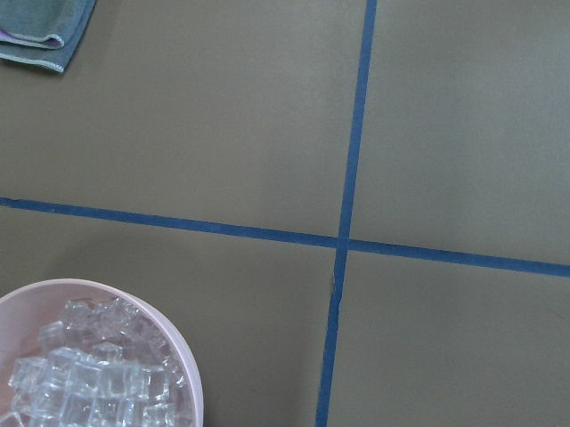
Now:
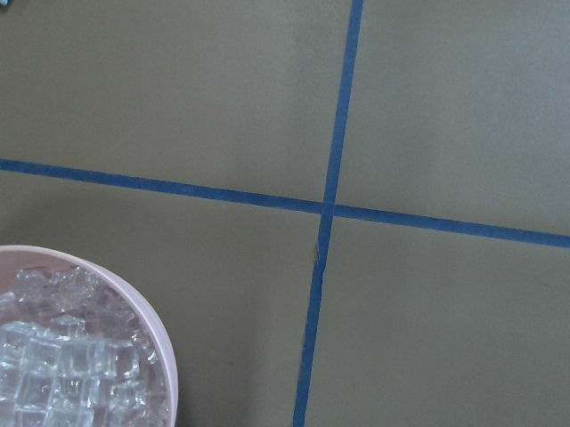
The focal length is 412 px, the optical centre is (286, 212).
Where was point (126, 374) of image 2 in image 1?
[158, 397]
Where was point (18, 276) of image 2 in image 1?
[66, 306]
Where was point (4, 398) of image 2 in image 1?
[51, 416]
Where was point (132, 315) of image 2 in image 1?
[163, 342]
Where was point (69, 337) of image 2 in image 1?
[108, 362]
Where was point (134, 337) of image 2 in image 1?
[164, 362]
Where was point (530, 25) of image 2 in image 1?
[529, 68]
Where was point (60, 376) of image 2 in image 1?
[99, 398]
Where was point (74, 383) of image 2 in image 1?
[111, 404]
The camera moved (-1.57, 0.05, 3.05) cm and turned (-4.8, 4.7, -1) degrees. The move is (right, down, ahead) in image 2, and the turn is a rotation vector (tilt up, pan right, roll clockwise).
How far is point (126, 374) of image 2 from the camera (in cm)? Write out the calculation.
In image 1: (158, 397)
Lens distortion: small
Corrected for the turn = (158, 397) rotated by (4.8, -4.7, 1) degrees = (122, 359)
Disparity in y = 359 - 374 = -15 px
Pixels from centre = 359 - 212 = 147 px
Depth = (focal length * move down - pixels from centre * move ahead) / disparity = (412 * 0.05 - 147 * 3.05) / (-15) = (20.6 - 448.35) / (-15) = -427.75 / (-15) = 28.5 cm
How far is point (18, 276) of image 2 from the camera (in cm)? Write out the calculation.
In image 1: (66, 306)
Lens distortion: small
Corrected for the turn = (66, 306) rotated by (4.8, -4.7, 1) degrees = (23, 270)
Disparity in y = 270 - 276 = -6 px, too small to triangulate
Estimated depth: about 30.2 cm
